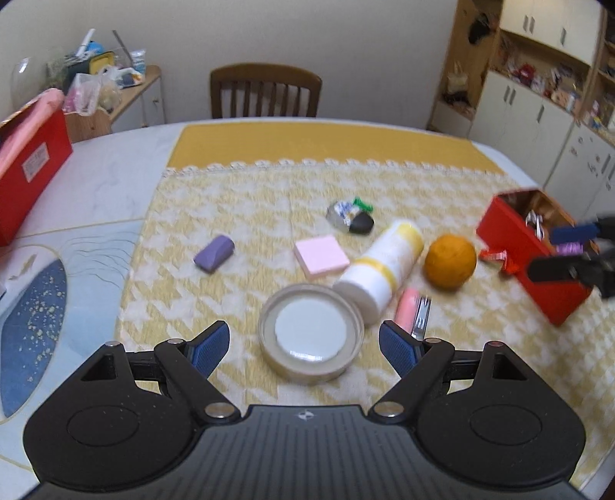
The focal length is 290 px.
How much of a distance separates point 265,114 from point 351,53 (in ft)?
1.508

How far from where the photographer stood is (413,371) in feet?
0.252

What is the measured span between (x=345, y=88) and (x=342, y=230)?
3.547 feet

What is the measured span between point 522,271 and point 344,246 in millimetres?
229

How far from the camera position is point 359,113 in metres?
1.217

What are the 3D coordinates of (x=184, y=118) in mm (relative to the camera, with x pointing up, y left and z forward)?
(584, 513, 1049)

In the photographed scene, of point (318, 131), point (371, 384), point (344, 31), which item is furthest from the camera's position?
point (344, 31)

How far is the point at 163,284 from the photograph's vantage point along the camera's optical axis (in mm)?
240

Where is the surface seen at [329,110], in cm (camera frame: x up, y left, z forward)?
(65.5, -11.2, 118.2)

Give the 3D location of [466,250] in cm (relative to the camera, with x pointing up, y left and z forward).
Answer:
(0.6, -15.3, 24.3)

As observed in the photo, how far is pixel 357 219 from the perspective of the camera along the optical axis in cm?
31.1

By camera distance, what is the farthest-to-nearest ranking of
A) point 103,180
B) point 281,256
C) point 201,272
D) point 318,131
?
point 318,131 → point 103,180 → point 281,256 → point 201,272

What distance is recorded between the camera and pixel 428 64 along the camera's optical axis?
1065 millimetres

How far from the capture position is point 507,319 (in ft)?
0.812

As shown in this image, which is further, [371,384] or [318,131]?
[318,131]

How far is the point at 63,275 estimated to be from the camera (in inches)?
9.10

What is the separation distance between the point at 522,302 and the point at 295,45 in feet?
3.779

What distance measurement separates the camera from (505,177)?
0.507m

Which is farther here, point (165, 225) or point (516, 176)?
point (516, 176)

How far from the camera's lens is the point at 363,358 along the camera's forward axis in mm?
212

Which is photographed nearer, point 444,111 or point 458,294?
point 458,294

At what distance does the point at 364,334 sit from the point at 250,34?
3.730 feet

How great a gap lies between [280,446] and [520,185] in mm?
696
